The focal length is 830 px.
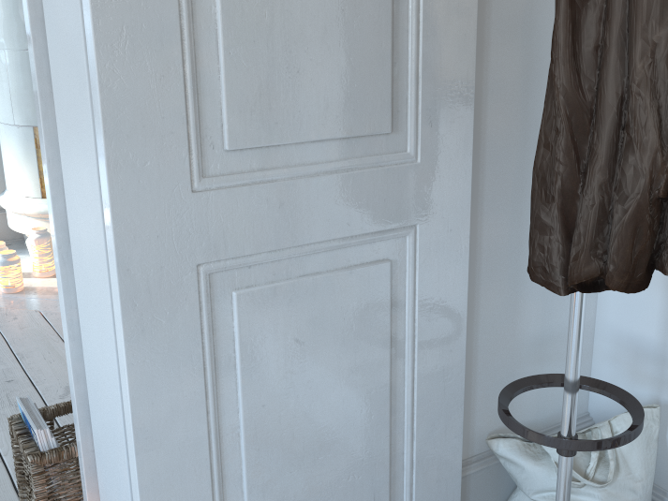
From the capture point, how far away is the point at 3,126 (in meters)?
3.71

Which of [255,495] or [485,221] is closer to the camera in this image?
[255,495]

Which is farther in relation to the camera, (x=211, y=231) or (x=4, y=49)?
(x=4, y=49)

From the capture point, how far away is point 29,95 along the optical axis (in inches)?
141

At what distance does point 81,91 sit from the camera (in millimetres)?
1253

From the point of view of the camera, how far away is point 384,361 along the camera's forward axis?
4.99ft

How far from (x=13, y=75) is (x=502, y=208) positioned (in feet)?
8.54

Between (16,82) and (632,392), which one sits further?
(16,82)

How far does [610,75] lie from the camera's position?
1.17 meters

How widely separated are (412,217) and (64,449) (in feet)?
2.91

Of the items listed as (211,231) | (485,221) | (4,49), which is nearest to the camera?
(211,231)

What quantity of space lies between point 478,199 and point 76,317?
807 mm

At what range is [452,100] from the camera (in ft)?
4.78

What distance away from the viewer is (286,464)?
57.5 inches

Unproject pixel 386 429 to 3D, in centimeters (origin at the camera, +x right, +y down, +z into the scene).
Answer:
(10, 34, 156)

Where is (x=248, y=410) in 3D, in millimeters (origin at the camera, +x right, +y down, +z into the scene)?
(-142, 267, 1393)

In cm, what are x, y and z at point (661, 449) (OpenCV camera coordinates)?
(74, 45, 184)

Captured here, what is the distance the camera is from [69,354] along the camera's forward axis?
159cm

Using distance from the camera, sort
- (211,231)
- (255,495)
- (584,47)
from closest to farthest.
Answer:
(584,47) → (211,231) → (255,495)

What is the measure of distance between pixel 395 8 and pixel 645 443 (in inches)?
41.8

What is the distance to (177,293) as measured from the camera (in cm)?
127

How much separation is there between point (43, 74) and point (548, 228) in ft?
2.90

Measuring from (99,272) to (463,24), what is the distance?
74 centimetres
